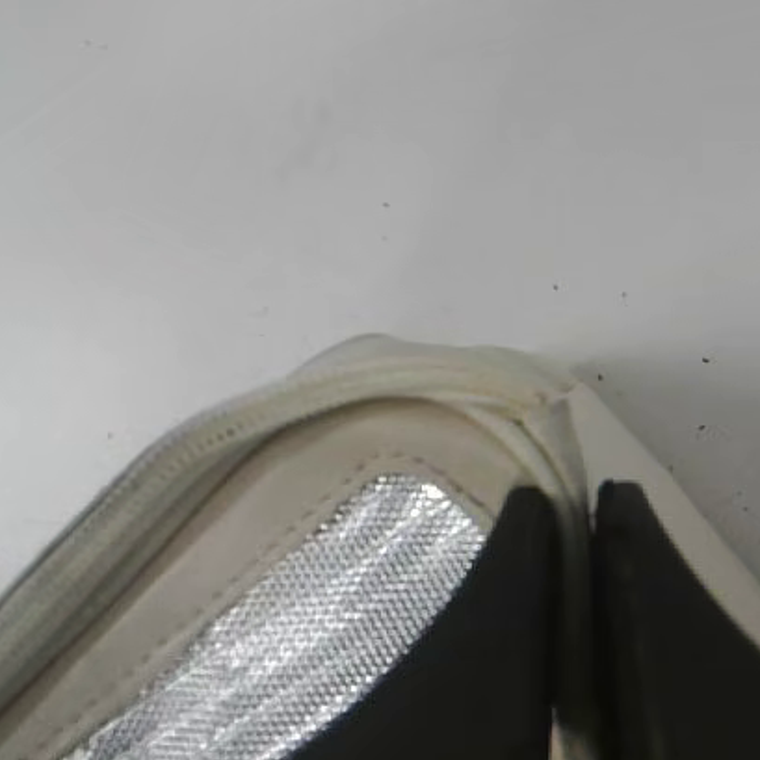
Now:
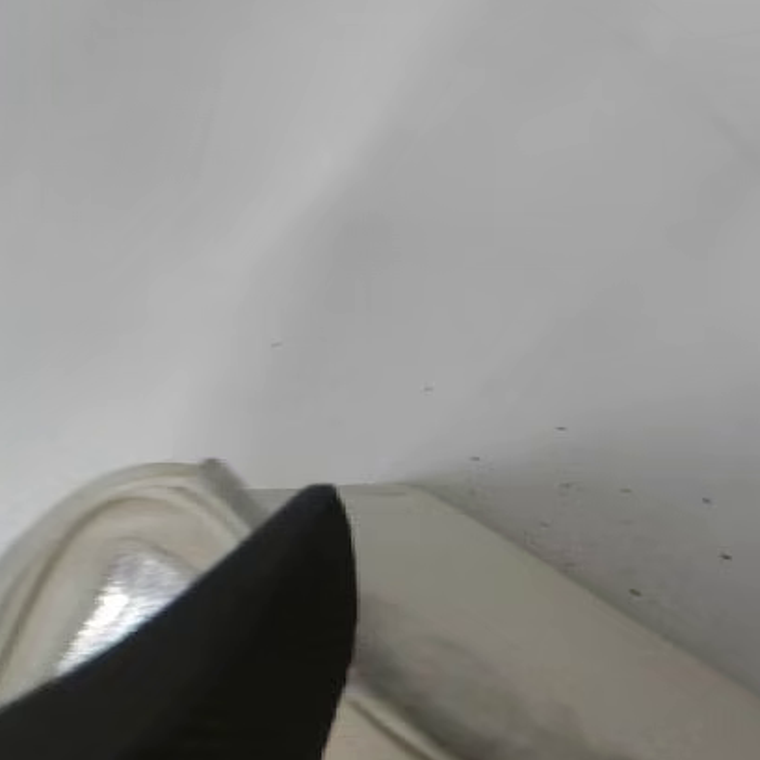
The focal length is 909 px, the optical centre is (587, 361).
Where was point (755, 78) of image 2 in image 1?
out of view
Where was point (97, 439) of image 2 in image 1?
[163, 276]
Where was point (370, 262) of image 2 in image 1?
[502, 129]
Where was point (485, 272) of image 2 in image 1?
[637, 163]
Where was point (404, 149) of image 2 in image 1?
[563, 0]
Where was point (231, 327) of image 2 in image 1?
[331, 177]
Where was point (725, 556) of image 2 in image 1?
out of view
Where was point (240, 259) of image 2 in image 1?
[352, 99]
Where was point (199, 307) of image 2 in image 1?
[298, 147]
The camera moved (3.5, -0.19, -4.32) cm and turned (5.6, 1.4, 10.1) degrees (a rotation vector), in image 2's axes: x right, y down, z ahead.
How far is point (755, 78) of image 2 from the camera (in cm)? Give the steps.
Same point in image 1: out of view, so can't triangulate
Depth by eye ≈ 30.4 cm
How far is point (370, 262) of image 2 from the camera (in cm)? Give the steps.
Same point in image 1: (502, 129)
Lens distortion: small
Corrected for the turn = (502, 129) rotated by (-5.6, -1.4, -10.1) degrees = (450, 241)
Disparity in x = 450 − 370 = 80 px
Pixels from centre = 450 − 587 = -137 px
Depth = (focal length × move right − pixels from centre × move ahead) ÷ disparity = (909 × 3.5 − (-137) × (-4.32)) ÷ 80 = (3181.5 − 591.84) ÷ 80 = 2589.66 ÷ 80 = 32.4 cm
